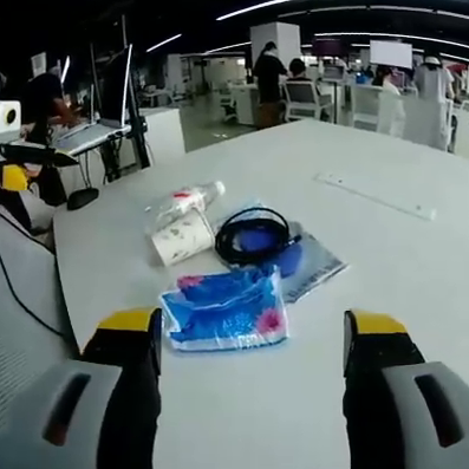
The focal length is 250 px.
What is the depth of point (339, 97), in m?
3.47
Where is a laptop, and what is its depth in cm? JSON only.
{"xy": [99, 135], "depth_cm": 60.8}
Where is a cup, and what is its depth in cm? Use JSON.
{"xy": [188, 235], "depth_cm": 34.3}
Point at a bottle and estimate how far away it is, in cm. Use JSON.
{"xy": [183, 200], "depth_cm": 43.4}
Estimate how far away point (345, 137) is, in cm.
90.4
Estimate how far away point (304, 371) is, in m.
0.21
